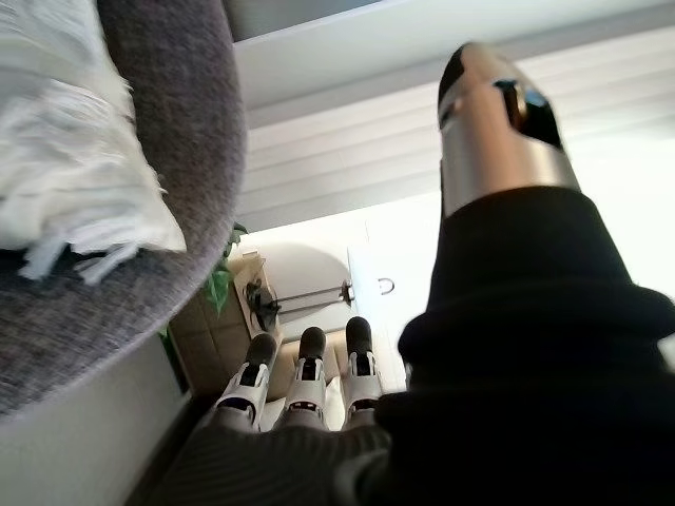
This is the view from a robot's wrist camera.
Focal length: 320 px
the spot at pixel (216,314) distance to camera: 116 centimeters
